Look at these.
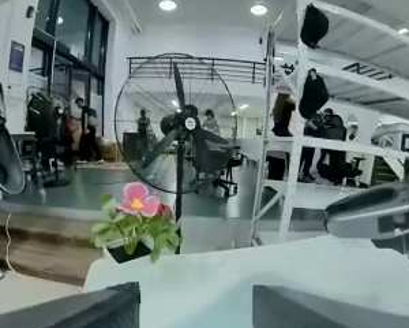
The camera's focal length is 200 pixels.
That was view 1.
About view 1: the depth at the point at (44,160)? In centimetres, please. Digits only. 307
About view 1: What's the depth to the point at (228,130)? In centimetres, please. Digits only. 133
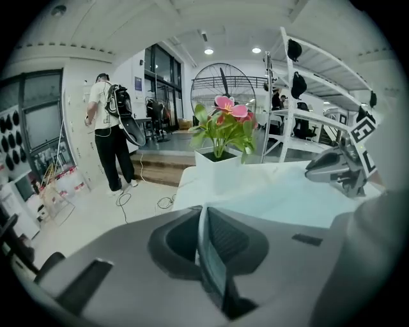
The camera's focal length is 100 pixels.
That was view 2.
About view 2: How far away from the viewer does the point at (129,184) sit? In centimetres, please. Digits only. 134
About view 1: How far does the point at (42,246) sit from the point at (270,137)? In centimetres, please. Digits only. 203
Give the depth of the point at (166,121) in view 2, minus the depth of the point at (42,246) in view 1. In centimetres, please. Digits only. 265
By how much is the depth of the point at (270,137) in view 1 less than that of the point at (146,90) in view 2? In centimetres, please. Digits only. 133
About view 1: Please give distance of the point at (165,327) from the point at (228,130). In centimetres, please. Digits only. 121
